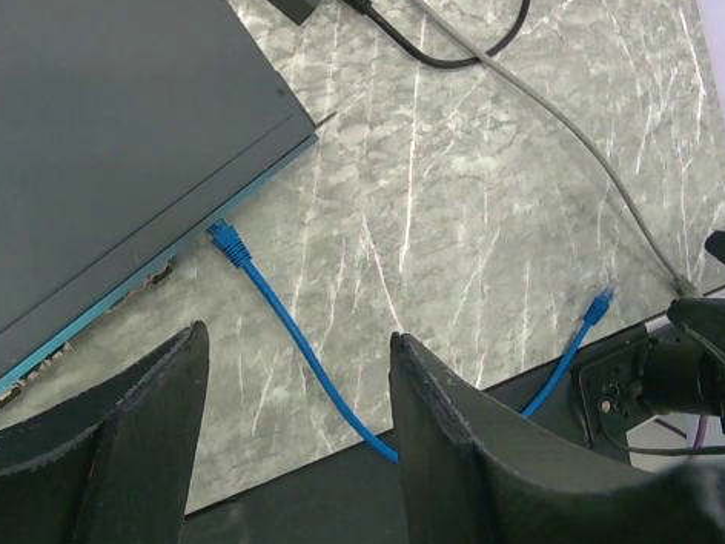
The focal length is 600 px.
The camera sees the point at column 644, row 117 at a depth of 24.6 inches.
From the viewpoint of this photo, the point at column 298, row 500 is 14.7 inches away.
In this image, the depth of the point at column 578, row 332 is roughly 20.7 inches.
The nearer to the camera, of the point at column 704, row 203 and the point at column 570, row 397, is the point at column 570, row 397.
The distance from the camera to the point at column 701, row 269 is 25.7 inches.
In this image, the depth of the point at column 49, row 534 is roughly 2.5 inches.
